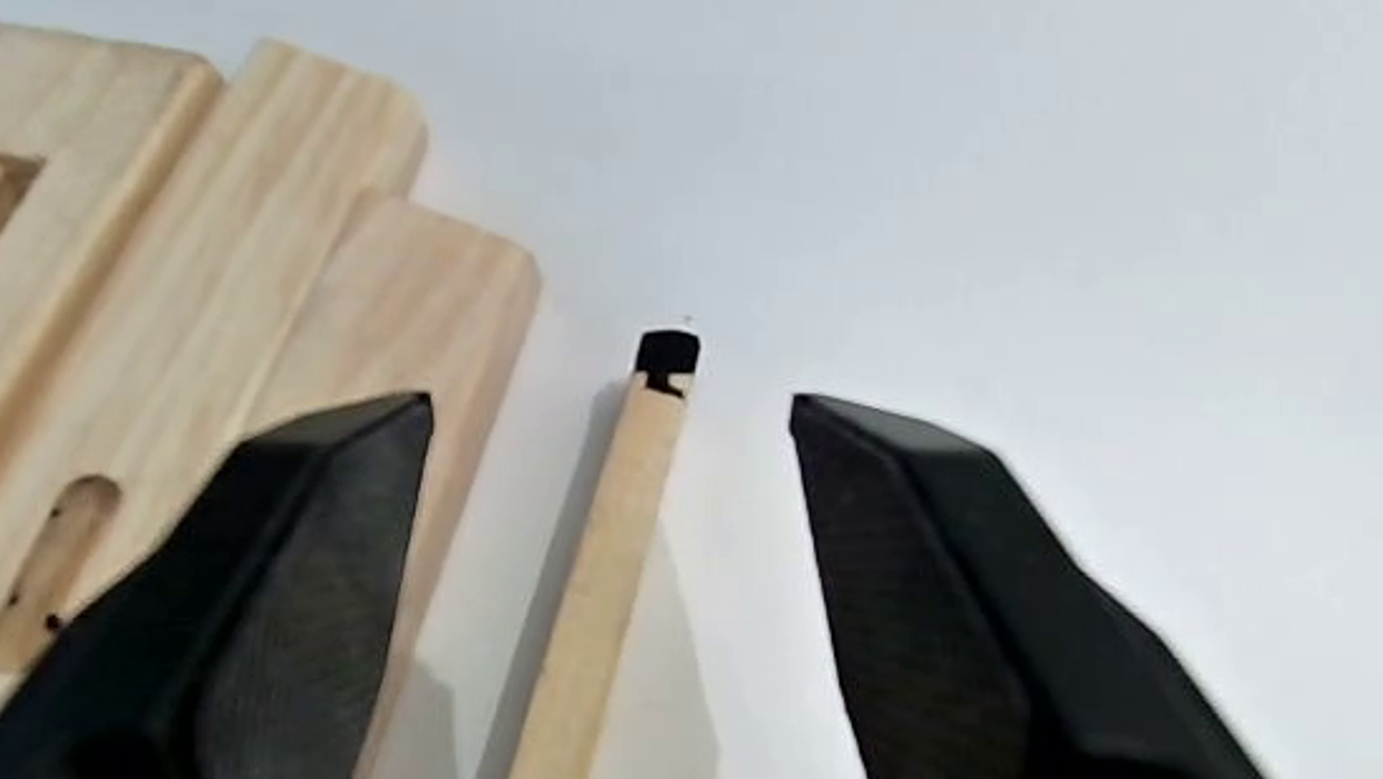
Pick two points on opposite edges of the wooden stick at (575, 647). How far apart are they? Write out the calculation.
Real size ≈ 1.0 cm
Edge pixels: (553, 640), (618, 660)
Size in pixels = √((618 - 553)² + (660 - 640)²) = 68 px
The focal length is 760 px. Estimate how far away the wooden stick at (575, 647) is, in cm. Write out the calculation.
Depth = focal length × real size / size in pixels = 760 × 1.0 / 68 = 11.2 cm
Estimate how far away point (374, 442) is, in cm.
8.1
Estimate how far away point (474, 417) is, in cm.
12.8
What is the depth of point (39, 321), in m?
0.134
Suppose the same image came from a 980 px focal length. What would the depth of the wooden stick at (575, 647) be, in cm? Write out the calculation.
Depth = focal length × real size / size in pixels = 980 × 1.0 / 68 = 14.4 cm
